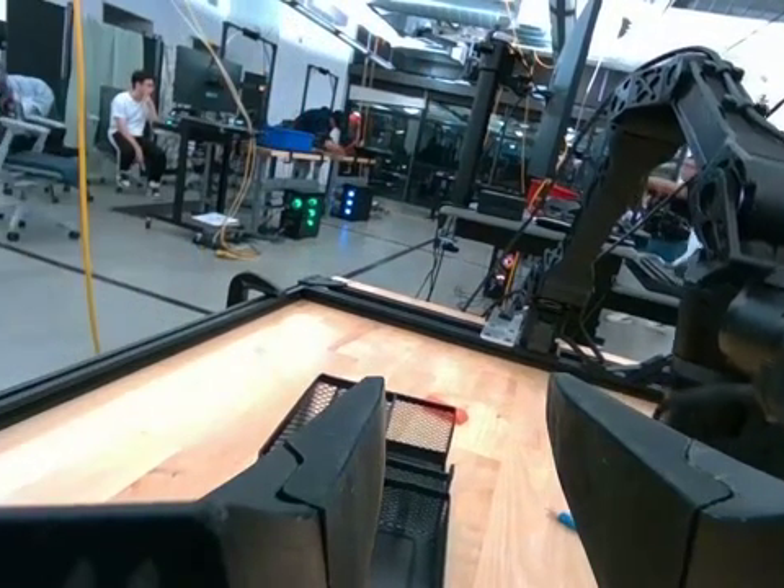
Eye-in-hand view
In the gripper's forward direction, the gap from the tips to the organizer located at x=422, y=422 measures 30 centimeters.
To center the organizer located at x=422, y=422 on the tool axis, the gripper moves 1 centimeter to the left and 20 centimeters down.
